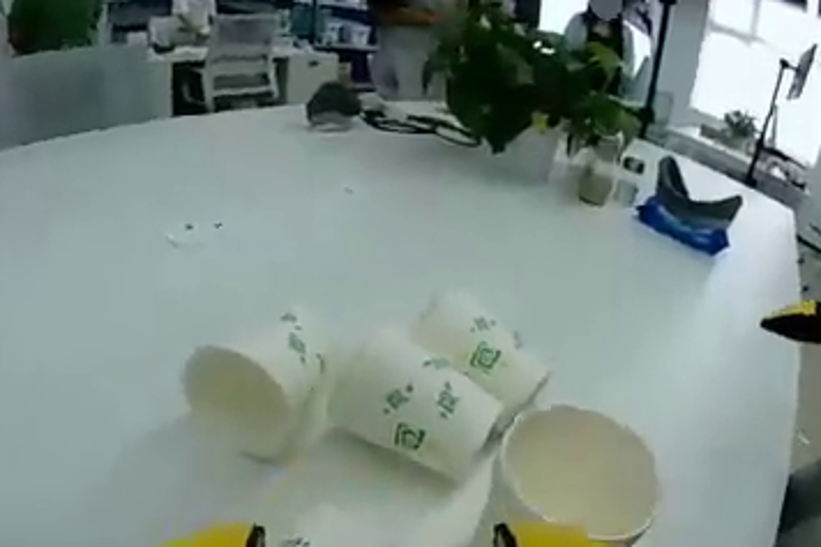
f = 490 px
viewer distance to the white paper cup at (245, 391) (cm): 25.0
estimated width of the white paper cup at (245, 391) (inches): 2.4
